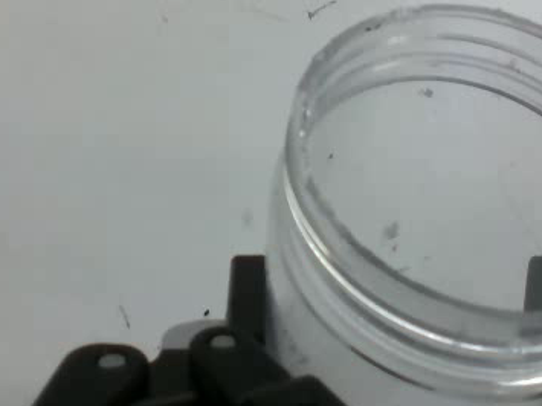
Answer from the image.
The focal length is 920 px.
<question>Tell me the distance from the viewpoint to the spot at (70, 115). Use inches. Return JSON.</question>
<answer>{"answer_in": 16}</answer>
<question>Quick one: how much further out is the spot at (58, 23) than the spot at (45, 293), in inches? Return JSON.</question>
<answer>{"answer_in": 4}</answer>
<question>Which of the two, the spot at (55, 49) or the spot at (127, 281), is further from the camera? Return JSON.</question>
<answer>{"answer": "spot at (55, 49)"}</answer>
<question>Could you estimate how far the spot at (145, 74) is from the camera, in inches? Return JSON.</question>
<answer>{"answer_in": 17}</answer>
